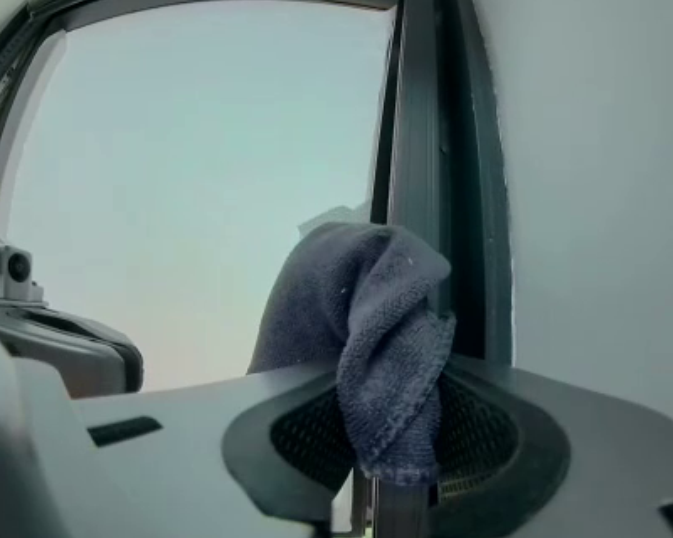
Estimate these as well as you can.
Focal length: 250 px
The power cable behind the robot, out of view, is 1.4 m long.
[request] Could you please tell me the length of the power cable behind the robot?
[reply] 1.4 m
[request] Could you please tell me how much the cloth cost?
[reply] I can't tell the cloth's price from a photo.
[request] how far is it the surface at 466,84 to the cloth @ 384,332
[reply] Best guess: 17.0 cm.
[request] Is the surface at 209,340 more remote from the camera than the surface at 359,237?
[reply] yes
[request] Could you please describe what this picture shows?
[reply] A gripper holds a bluish-grey cloth in front of a pale, glass-like panel with a dark frame, with a small camera-like device at the left.
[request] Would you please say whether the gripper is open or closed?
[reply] Closed around the cloth
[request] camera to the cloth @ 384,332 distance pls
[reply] It's roughly 8.1 cm from the lens.
